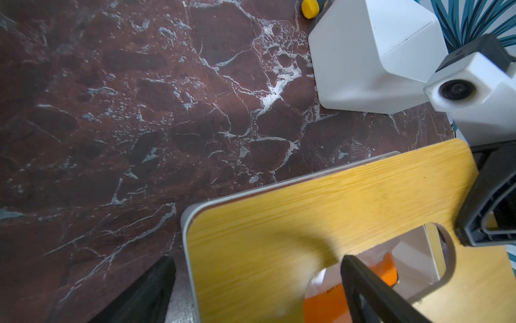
what's the in-plane offset to the yellow wooden lid at <307, 218> from the tool tip's line
(A) right 2.7 cm; up 1.7 cm (B) left 2.7 cm; up 1.7 cm
(A) right 2.7 cm; up 1.7 cm

How far away along the pointing direction is the yellow wooden lid at <307, 218> from the gripper fingertips, in cm?
1.3 cm.

